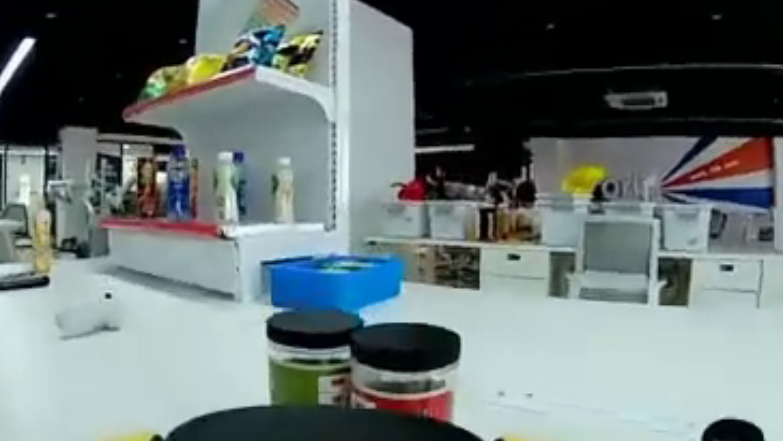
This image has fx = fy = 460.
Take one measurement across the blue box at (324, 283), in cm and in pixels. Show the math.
Real size ≈ 30.7 cm
Edges: (269, 283), (401, 283)
Size in the image = 401 - 269 = 132 px
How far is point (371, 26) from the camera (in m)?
3.32
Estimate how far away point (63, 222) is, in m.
5.63
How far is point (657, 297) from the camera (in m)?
1.80
